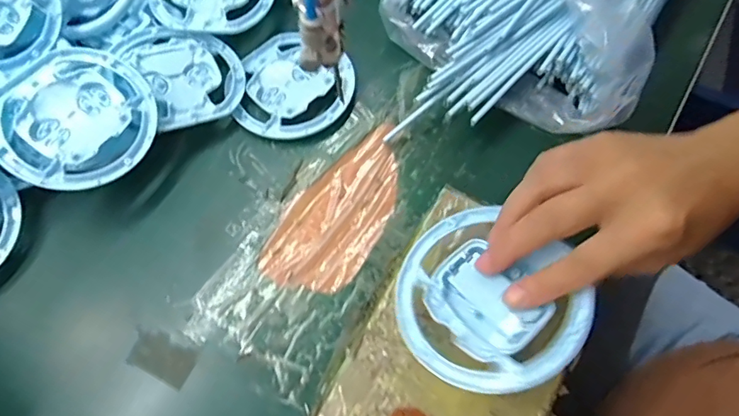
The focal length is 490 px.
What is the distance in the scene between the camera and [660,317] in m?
0.439

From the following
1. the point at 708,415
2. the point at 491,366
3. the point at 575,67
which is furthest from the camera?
the point at 575,67

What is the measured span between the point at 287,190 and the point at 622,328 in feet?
1.054

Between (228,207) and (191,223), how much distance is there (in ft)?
0.108

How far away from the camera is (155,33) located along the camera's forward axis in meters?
0.400

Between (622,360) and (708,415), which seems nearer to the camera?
(708,415)

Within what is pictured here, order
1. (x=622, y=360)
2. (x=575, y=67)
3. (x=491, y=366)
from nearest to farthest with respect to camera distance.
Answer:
1. (x=491, y=366)
2. (x=575, y=67)
3. (x=622, y=360)

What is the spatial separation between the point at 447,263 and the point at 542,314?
2.40 inches

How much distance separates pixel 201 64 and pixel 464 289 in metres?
0.278

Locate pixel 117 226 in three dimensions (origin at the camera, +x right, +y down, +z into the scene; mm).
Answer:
(-201, 15, 391)

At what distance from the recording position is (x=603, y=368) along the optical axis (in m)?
0.440

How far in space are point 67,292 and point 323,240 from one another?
0.648 ft

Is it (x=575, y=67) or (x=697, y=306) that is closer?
(x=575, y=67)

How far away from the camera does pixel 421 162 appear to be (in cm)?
38.3

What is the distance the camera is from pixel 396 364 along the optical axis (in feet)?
0.984

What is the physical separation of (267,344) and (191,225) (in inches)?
4.45

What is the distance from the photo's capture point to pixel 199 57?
0.401 metres

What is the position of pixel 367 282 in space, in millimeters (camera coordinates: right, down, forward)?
(-2, 52, 343)

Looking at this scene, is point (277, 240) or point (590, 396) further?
point (590, 396)

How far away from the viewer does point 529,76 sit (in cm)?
38.9

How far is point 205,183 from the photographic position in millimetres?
386

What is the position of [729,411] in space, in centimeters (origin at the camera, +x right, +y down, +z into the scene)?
(23.3, 13.2, 31.6)

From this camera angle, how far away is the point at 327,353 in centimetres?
32.4
